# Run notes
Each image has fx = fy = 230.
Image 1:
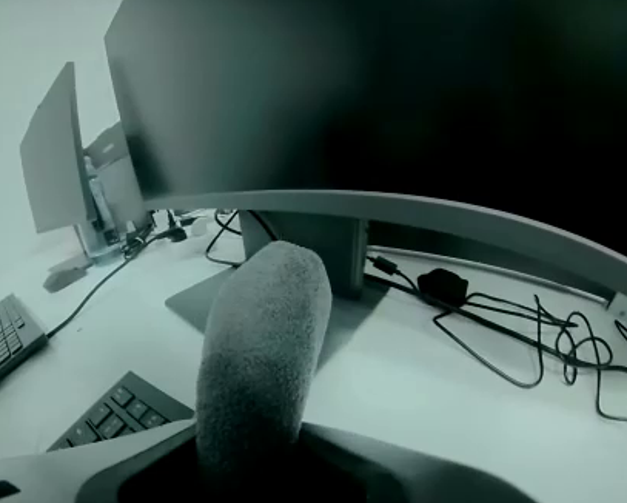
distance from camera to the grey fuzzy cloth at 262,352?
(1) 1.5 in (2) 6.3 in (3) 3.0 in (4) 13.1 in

3

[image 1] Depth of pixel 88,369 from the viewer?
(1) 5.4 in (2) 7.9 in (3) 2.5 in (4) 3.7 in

1

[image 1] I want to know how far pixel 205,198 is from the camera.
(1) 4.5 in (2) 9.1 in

2

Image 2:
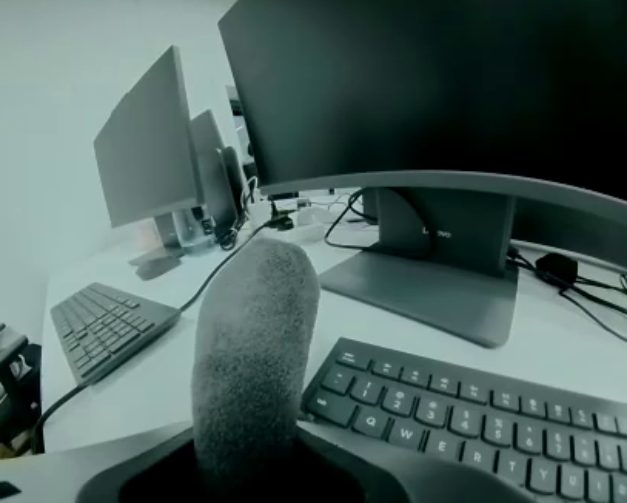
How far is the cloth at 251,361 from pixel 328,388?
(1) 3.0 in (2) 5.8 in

1

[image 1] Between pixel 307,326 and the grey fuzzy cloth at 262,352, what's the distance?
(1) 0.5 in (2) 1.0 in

2

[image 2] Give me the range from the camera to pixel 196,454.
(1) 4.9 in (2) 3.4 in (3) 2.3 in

3

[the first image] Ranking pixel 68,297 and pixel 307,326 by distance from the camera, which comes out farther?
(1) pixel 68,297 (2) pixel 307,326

1

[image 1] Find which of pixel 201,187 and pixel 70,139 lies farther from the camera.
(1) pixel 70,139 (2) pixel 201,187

1

